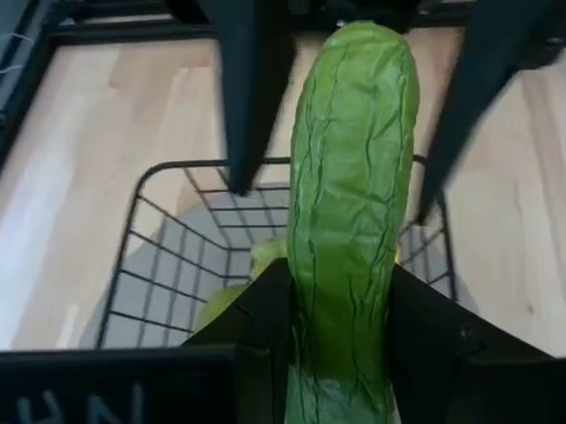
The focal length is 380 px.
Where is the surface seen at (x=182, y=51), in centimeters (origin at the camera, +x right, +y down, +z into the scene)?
(-15.5, -24.9, 59.9)

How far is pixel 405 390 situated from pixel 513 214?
1.257 ft

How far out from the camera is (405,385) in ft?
0.256

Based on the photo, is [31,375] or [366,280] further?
[366,280]

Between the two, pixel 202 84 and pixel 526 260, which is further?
pixel 202 84

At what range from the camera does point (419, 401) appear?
70 millimetres

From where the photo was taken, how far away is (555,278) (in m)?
0.352

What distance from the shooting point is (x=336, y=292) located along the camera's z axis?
0.083m

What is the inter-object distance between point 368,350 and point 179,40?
637mm

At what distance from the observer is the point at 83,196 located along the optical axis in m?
0.495

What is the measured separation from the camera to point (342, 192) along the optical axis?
81mm

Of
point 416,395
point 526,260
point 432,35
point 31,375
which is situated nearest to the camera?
point 31,375

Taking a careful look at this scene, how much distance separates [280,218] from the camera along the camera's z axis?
0.431 metres

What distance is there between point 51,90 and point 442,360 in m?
0.695

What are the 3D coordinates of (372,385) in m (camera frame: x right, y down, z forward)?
(0.020, 0.039, 0.084)

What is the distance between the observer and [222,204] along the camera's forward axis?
45.2cm

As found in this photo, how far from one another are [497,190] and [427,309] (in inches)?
15.65

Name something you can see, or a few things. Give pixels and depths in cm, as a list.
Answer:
- green cucumber (351, 177): 8.0 cm
